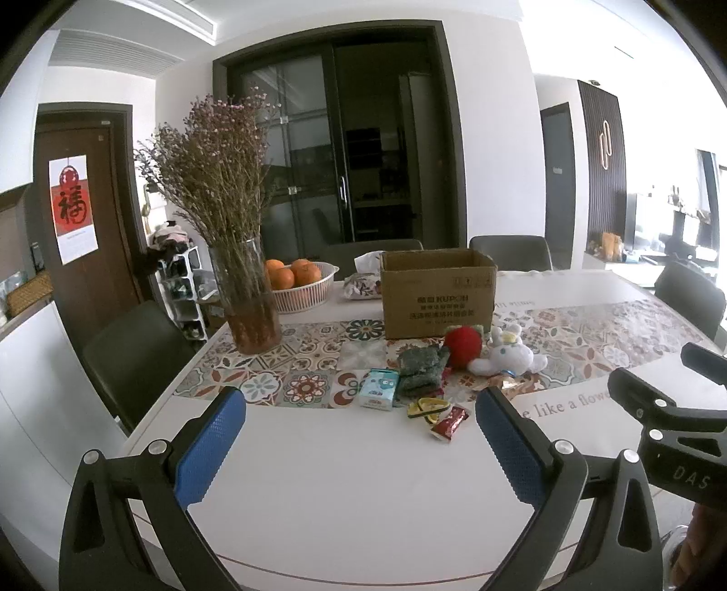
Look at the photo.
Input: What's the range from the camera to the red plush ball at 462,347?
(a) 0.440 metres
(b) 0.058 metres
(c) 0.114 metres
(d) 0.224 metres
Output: (a)
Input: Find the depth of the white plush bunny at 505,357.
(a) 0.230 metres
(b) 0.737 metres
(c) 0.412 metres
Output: (c)
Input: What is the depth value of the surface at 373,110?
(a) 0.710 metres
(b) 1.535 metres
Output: (b)
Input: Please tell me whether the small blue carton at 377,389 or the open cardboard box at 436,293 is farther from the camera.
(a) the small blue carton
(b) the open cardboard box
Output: (b)
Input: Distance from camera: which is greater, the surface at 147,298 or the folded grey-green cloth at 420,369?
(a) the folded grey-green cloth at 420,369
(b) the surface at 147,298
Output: (b)
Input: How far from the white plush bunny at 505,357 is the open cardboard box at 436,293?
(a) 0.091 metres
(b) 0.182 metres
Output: (b)
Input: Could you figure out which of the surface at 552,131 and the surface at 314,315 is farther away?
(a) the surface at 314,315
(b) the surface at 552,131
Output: (b)
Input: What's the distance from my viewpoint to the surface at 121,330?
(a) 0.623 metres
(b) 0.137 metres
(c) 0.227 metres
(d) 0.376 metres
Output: (a)
